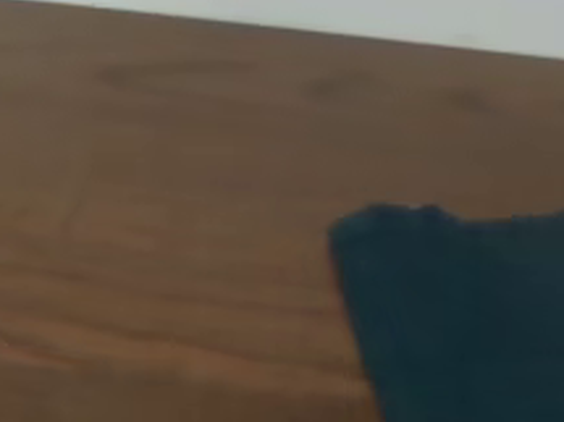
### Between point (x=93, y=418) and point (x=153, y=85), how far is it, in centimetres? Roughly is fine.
Best guess: 26cm.

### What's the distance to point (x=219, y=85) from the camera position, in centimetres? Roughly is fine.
It's about 52cm away.

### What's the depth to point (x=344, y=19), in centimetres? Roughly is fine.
I'd say 59cm.

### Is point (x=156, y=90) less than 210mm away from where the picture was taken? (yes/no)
No

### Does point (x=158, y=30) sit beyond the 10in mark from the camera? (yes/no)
Yes

